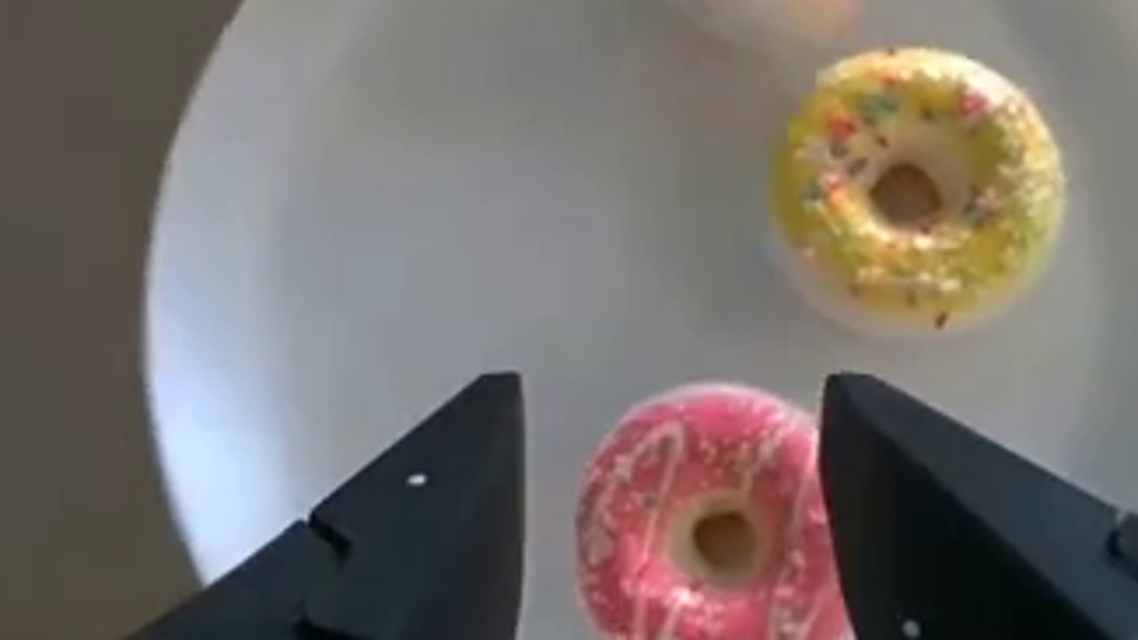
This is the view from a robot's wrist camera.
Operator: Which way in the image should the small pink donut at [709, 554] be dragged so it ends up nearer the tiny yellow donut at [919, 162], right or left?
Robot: Right.
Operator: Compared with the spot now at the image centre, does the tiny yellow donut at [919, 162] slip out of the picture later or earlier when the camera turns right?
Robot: Later.
